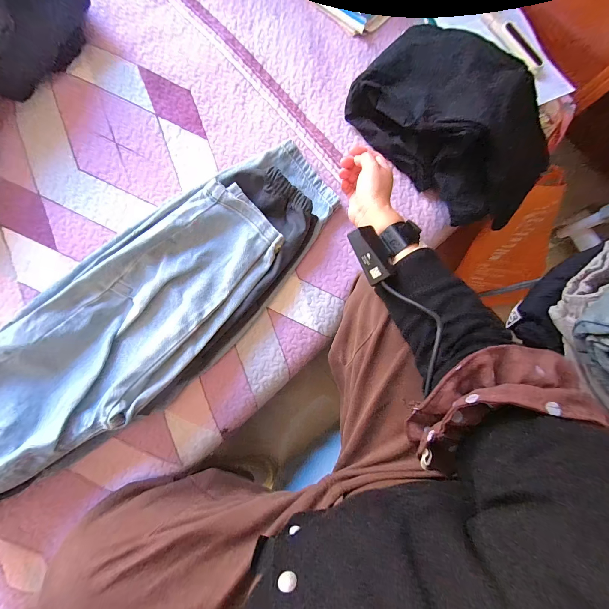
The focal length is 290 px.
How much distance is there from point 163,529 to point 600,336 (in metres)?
0.58

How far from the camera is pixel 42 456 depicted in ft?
1.26

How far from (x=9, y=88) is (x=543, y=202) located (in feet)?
3.62

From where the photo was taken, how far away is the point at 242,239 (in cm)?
45.8

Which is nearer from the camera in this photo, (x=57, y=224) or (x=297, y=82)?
(x=57, y=224)

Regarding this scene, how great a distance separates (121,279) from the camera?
1.424ft

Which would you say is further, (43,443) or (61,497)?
(61,497)

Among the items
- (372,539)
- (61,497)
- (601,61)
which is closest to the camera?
(372,539)

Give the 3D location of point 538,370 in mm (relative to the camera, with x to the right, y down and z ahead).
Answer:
(191, 54, 233)

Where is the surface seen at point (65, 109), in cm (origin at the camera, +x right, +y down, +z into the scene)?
(-42.0, -34.2, 50.2)

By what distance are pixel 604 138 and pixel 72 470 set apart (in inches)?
60.64

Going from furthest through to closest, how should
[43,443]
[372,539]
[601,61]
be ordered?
[601,61] > [43,443] > [372,539]

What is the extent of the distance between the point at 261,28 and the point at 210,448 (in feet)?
2.55

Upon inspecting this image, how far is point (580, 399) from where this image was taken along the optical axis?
198 mm

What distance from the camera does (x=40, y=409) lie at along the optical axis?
1.322ft

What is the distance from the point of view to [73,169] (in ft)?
1.61

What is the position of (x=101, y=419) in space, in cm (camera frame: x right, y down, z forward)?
(-27.4, 15.6, 38.5)

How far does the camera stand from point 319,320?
1.670ft

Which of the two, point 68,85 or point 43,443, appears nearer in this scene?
point 43,443

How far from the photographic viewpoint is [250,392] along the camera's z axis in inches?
19.10

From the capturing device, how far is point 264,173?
451 millimetres

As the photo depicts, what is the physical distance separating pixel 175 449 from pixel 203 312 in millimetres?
233

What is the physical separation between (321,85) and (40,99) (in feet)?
1.66
